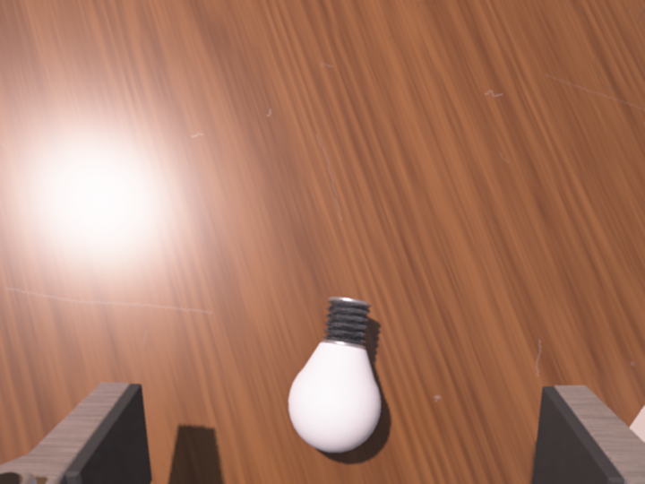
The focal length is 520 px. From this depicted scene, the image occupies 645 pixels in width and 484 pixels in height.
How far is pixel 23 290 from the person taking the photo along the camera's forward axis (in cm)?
14.1

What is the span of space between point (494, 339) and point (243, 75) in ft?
0.36

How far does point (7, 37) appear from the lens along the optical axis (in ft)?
0.51

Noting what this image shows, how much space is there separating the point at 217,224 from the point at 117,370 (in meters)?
0.05

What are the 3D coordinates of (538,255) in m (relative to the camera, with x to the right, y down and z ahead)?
(0.066, 0.004, 0.160)

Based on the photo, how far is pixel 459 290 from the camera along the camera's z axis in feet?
0.51

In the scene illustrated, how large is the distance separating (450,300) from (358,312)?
3.4cm

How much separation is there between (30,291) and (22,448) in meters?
0.04

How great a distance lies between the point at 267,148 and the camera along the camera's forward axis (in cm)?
15.7

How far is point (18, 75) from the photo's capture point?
153 millimetres

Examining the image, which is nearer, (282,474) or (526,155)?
(282,474)

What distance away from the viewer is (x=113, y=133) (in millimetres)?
153

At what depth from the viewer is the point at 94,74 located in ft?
0.51

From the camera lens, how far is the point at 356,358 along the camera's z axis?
129 mm

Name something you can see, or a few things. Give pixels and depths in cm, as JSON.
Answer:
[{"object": "bulb", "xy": [337, 384], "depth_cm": 12.4}]

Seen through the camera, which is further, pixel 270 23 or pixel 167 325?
pixel 270 23

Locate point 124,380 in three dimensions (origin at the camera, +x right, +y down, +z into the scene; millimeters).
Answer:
(-52, 37, 139)
